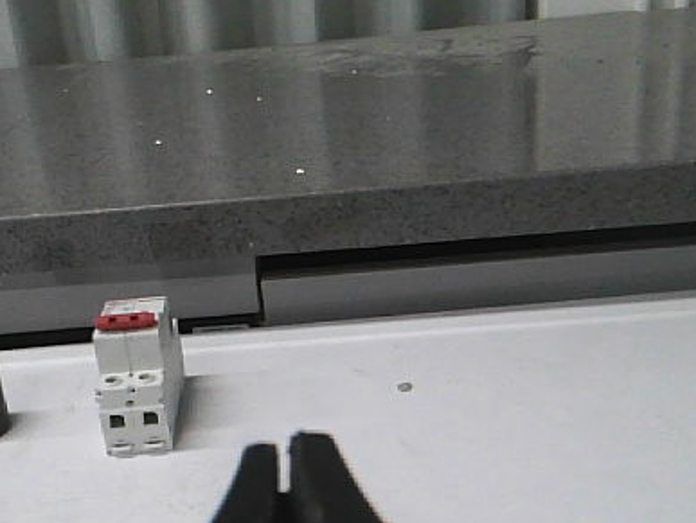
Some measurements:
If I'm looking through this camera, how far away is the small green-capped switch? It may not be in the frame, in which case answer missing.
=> missing
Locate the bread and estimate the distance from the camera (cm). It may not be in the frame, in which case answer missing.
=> missing
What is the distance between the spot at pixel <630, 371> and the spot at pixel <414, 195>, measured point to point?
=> ~16.2cm
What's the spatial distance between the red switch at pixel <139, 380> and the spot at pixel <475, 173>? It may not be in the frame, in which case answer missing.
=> ~24.9cm
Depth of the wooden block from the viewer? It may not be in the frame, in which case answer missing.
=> missing
